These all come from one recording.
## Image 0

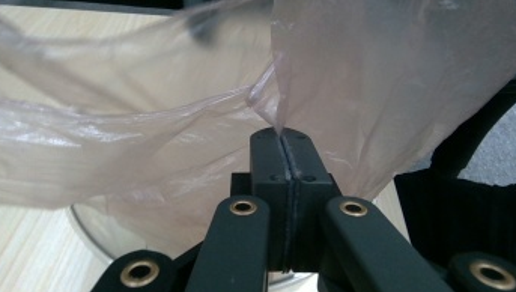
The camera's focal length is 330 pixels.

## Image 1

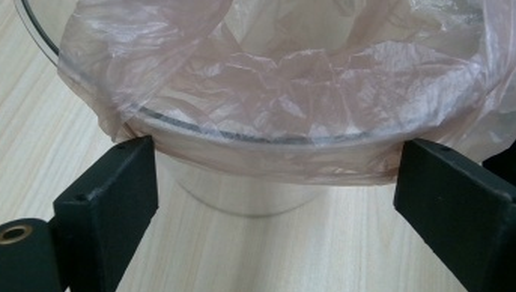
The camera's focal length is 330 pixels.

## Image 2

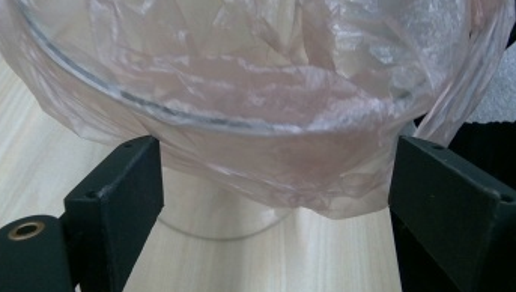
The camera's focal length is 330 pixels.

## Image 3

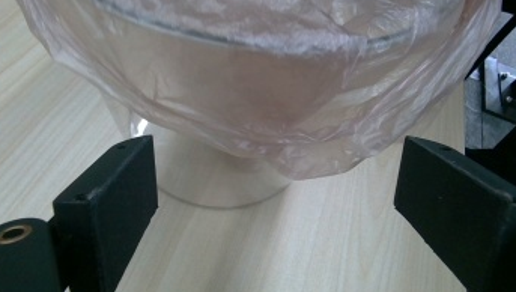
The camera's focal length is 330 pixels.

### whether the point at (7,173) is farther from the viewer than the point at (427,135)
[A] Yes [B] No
[B] No

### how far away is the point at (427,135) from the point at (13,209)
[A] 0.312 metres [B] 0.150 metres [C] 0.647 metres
[A] 0.312 metres

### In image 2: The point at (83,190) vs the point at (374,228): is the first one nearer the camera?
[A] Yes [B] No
[A] Yes

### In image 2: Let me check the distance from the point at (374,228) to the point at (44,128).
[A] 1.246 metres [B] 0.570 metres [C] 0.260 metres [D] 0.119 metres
[C] 0.260 metres

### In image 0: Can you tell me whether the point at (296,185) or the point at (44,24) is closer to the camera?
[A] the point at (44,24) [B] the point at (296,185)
[B] the point at (296,185)

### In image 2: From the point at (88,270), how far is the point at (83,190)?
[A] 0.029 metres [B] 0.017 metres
[B] 0.017 metres

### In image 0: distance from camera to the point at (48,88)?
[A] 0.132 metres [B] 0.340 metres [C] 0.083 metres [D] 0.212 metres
[B] 0.340 metres

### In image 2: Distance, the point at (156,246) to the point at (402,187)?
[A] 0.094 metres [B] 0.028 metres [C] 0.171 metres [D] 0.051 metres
[C] 0.171 metres

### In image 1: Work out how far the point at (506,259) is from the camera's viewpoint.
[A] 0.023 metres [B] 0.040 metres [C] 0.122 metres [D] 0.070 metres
[D] 0.070 metres

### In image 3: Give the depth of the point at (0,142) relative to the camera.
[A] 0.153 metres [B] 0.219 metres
[B] 0.219 metres

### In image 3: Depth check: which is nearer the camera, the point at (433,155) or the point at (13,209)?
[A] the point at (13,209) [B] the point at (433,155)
[B] the point at (433,155)

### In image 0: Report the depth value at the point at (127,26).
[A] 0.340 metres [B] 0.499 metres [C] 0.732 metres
[B] 0.499 metres

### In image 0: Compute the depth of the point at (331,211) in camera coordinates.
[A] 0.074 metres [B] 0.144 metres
[A] 0.074 metres

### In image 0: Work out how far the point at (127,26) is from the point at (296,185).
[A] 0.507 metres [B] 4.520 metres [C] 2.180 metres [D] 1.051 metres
[A] 0.507 metres

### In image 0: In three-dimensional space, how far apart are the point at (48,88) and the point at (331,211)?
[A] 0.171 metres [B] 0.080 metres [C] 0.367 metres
[C] 0.367 metres

